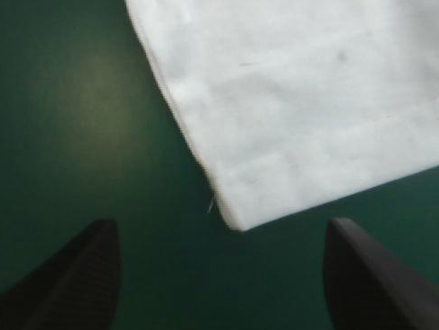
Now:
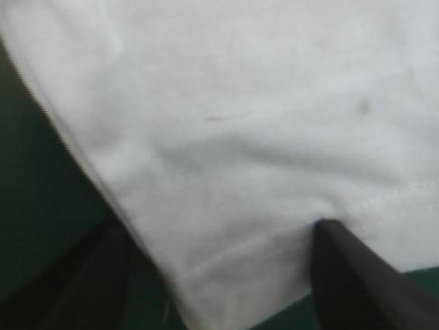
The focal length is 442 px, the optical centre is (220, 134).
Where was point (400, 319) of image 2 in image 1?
on the gripper
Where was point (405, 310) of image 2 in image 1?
on the gripper
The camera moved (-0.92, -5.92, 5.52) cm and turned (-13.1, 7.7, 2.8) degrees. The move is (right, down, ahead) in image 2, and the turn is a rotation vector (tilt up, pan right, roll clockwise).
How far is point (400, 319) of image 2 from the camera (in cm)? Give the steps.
Match in image 1: it moves with the camera, so can't triangulate
Depth ≈ 7.2 cm
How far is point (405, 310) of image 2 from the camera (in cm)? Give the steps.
Match in image 1: it moves with the camera, so can't triangulate
Depth ≈ 7.5 cm
